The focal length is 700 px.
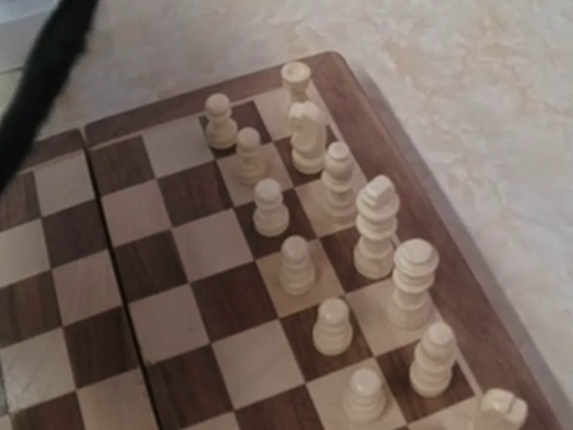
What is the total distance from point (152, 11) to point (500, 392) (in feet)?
1.108

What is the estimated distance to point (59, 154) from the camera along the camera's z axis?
0.347 m

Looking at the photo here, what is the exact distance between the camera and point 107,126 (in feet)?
1.163

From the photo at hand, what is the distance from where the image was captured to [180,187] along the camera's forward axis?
0.328m

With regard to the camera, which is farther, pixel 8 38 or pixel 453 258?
pixel 8 38

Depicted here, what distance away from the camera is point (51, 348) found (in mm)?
285

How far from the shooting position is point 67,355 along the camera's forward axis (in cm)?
28.3

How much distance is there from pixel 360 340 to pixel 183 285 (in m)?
0.080

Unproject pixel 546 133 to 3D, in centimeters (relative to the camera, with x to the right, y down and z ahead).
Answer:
(14.2, -4.5, 36.5)

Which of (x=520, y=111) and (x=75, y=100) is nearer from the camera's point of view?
(x=520, y=111)

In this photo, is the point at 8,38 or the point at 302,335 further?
the point at 8,38

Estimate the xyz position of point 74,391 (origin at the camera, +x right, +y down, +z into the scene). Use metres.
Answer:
(-0.087, 0.071, 0.273)

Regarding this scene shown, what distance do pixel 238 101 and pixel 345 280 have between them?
119 millimetres

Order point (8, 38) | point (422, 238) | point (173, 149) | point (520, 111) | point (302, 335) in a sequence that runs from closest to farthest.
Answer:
point (302, 335) < point (422, 238) < point (173, 149) < point (520, 111) < point (8, 38)

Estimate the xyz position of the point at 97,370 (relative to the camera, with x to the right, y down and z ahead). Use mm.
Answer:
(-78, 63, 278)

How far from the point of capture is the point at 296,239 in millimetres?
276

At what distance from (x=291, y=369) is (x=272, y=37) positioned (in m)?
0.228

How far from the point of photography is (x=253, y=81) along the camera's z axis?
0.367m

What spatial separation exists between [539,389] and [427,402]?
0.150 feet

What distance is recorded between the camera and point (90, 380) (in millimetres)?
275

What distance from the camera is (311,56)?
1.231ft

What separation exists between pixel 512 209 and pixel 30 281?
23.3 centimetres

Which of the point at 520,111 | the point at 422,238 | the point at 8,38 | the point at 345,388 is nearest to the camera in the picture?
the point at 345,388
